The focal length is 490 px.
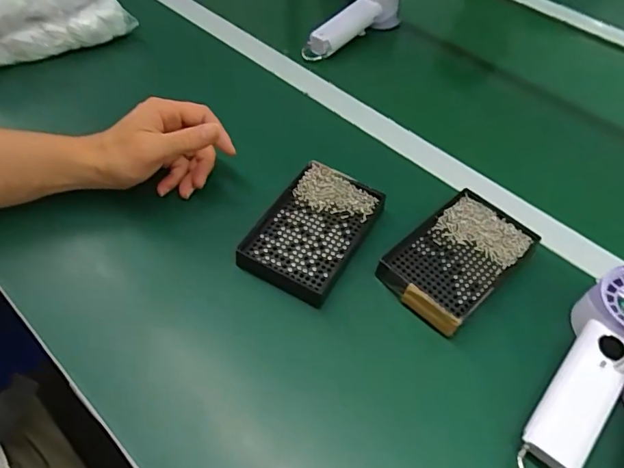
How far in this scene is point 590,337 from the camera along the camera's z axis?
1.272 ft

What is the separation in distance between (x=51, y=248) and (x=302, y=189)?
253 millimetres

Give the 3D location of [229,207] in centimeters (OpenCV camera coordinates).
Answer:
(-8.5, -2.7, 50.4)

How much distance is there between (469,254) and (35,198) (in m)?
0.415

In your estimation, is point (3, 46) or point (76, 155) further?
point (3, 46)

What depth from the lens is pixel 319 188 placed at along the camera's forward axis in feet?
1.630

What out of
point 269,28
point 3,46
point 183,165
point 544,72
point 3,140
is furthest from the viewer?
point 269,28

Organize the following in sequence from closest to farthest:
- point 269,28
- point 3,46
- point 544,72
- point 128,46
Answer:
point 3,46 → point 128,46 → point 544,72 → point 269,28

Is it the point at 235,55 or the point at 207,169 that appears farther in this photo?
the point at 235,55

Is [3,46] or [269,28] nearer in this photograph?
[3,46]

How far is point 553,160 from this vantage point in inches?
30.68

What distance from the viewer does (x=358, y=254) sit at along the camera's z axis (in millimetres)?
448

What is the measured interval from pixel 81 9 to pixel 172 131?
0.300 m

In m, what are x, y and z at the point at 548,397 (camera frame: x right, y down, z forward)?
(0.179, 0.123, 0.371)

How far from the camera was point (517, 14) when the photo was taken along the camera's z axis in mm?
871

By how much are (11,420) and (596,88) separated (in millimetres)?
1016

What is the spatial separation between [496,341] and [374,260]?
0.400 feet

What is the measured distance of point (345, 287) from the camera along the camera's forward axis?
43.5 cm

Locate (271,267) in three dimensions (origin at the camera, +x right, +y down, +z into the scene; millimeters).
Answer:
(-35, 29, 434)

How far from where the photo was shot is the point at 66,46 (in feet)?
2.095

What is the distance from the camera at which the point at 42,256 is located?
479mm

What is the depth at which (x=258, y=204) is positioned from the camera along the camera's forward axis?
502 millimetres

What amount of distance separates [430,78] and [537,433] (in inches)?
23.30
